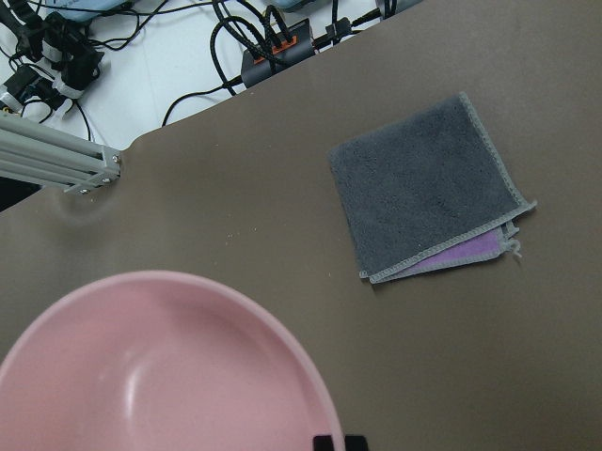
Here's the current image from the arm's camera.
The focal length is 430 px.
camera depth of point column 328, row 312: 37.3 cm
estimated depth of point column 146, row 46: 63.2 cm
point column 315, row 310 distance from lens: 37.7 cm
spatial distance point column 319, row 287 to point column 146, row 46: 47.0 cm
point column 244, row 69 depth from viewpoint: 51.9 cm
point column 94, row 280 distance to camera: 48.0 cm
point-to-point distance point column 328, row 312–point column 315, row 310: 1.2 cm
point column 49, row 396 depth from viewpoint: 17.8 cm
